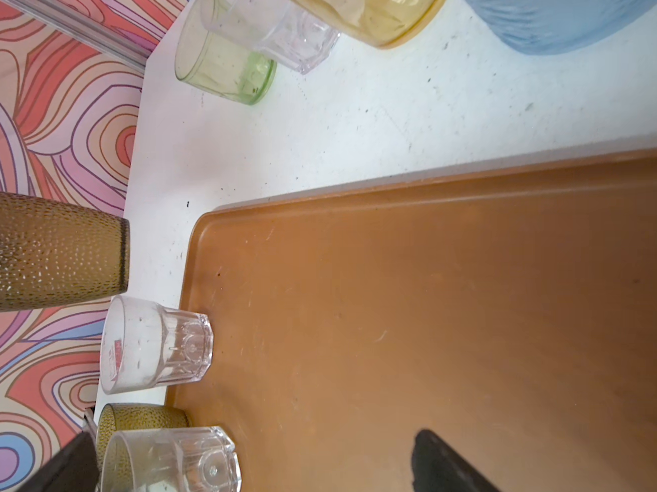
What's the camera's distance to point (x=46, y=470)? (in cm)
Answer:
Roughly 6.3 cm.
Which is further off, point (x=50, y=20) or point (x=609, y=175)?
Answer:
Point (x=50, y=20) is more distant.
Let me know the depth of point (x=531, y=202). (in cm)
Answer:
It's 17.3 cm away.
